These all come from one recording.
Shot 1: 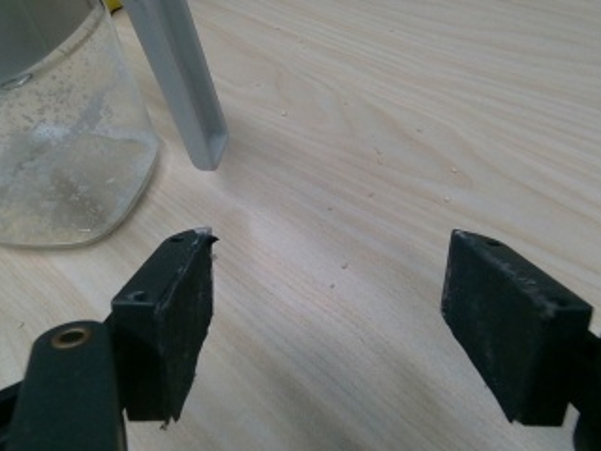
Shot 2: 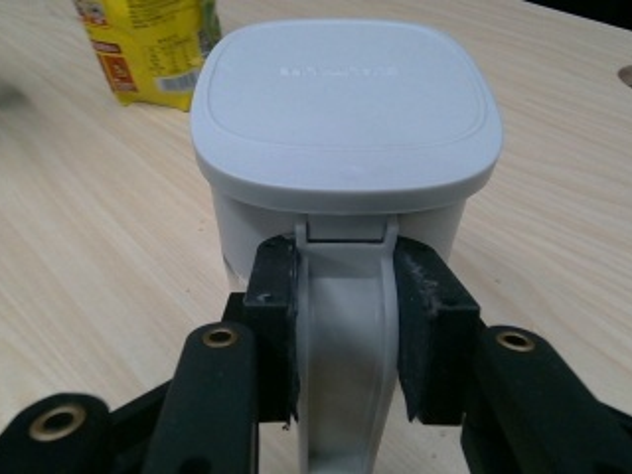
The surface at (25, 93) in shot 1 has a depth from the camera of 110 mm.
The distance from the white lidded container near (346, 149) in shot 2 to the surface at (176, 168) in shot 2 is 200 mm.
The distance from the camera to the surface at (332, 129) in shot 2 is 87 mm.
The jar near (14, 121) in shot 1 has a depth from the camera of 112 mm.
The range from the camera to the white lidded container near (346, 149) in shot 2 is 84 mm.
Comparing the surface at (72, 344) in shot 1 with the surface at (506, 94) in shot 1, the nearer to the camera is the surface at (72, 344) in shot 1.
